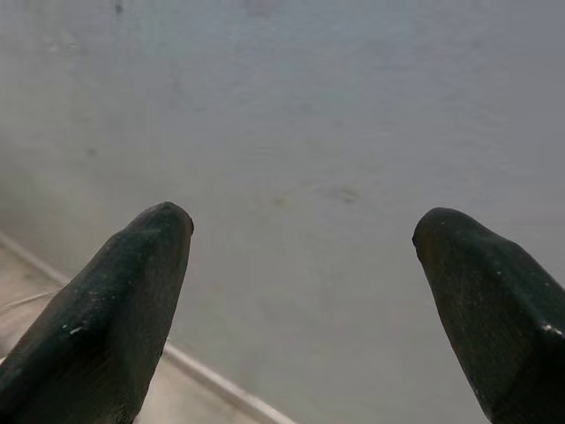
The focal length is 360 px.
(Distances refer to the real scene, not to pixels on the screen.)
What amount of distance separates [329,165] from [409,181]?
0.206 feet

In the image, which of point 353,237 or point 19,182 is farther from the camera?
point 19,182

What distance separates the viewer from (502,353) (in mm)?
64

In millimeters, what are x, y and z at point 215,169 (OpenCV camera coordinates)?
(-66, -40, 367)

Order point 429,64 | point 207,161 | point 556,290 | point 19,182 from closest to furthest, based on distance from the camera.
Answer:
point 556,290 → point 429,64 → point 207,161 → point 19,182

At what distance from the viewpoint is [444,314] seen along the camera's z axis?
0.087 meters

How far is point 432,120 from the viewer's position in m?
0.218

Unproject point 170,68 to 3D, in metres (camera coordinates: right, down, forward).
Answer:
(-0.100, -0.127, 0.323)

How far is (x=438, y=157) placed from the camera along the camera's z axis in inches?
8.99

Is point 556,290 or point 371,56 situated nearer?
point 556,290

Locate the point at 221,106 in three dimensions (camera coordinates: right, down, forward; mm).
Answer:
(-52, -89, 313)

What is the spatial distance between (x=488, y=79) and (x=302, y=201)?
0.175 meters

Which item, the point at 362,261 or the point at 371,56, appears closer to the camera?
the point at 371,56

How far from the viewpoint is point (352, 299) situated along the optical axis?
361mm

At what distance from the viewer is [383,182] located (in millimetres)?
262

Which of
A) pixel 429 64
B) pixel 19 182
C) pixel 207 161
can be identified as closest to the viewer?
pixel 429 64

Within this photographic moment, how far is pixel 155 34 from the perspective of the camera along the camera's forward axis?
31.1 cm

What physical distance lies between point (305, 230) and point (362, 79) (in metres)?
0.156

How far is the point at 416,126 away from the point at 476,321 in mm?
177

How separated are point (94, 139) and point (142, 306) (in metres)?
0.499

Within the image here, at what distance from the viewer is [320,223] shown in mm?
325

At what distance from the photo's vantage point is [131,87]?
37.6 cm

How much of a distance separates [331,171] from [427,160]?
0.076 m
